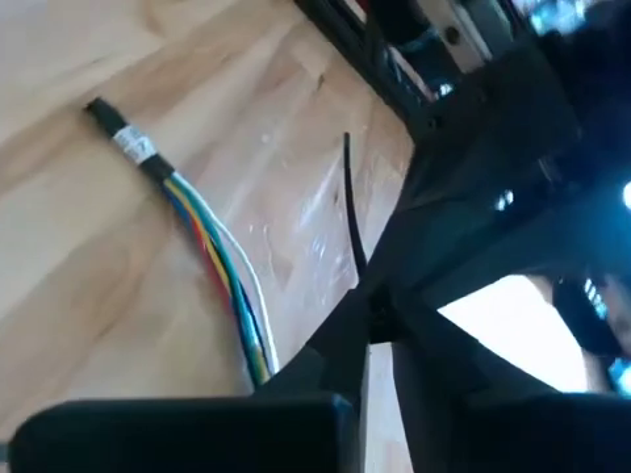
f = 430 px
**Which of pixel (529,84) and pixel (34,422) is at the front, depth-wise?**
pixel (34,422)

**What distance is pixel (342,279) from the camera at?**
26.8 centimeters

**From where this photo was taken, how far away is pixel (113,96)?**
21.4 centimeters

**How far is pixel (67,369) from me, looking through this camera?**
14.5 centimeters

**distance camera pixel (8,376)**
13.4 centimeters

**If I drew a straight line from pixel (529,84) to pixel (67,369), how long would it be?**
16.6 centimeters

